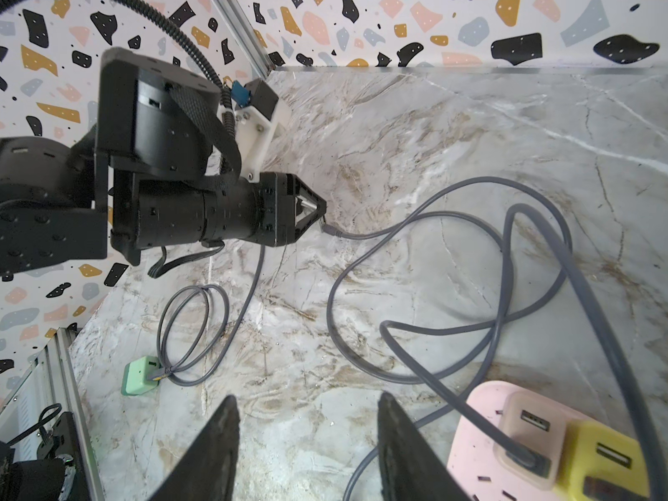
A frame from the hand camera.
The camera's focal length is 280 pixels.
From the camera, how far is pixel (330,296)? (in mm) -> Pixel (330,296) sits about 329 mm away.
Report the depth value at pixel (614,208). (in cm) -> It's 26.7 cm away.
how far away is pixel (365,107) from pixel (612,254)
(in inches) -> ~13.5 in
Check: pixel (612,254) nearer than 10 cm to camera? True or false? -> false
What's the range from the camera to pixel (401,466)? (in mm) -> I'd estimate 74 mm.
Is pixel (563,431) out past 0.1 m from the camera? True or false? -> true
